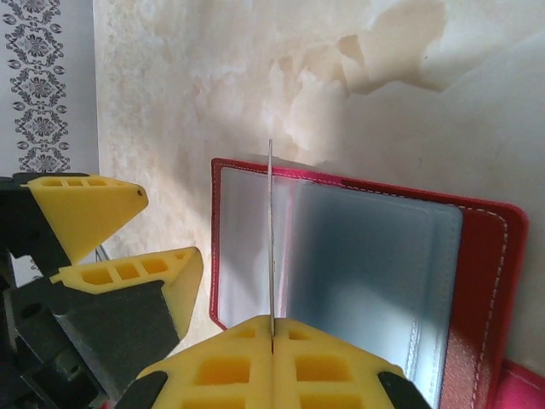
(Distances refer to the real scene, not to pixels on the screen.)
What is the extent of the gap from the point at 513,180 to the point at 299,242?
0.080 meters

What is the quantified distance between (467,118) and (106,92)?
1.517 feet

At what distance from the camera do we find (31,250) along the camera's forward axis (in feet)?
0.621

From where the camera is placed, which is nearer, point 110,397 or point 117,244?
point 110,397

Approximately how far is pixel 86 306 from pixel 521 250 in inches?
5.20

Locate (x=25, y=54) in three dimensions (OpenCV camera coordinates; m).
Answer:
(-0.367, -0.227, 0.491)

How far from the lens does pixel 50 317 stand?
113mm

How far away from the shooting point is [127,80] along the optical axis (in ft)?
1.173

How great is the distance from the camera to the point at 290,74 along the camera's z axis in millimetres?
147

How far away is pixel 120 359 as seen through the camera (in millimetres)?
131

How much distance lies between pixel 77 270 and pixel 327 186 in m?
0.103

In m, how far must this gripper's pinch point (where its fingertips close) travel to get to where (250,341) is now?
0.018

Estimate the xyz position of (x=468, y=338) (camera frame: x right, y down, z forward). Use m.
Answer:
(0.053, 0.036, 0.090)

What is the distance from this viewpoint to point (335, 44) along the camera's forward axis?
4.93 inches

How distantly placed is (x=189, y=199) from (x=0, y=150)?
443mm

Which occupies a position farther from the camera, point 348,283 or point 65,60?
point 65,60

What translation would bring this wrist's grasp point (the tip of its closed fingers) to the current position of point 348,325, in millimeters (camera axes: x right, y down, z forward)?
(27, 8, 29)

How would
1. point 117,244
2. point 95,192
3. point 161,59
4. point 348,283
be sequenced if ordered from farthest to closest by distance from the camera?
point 117,244 → point 161,59 → point 95,192 → point 348,283

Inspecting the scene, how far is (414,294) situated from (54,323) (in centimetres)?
12.0

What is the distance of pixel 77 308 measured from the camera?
0.113 m

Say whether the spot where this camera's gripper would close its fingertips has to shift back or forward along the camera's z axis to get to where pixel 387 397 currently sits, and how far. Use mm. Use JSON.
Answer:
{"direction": "back", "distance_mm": 37}

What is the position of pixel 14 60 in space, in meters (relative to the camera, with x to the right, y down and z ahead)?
(-0.378, -0.217, 0.486)

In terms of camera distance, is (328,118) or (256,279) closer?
(328,118)

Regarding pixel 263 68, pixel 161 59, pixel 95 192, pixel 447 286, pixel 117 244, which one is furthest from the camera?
pixel 117 244

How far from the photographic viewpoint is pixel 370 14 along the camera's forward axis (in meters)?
0.112

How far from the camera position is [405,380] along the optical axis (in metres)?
0.061

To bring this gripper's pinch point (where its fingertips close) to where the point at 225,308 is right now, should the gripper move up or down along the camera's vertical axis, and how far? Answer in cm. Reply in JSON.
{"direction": "down", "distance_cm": 2.8}
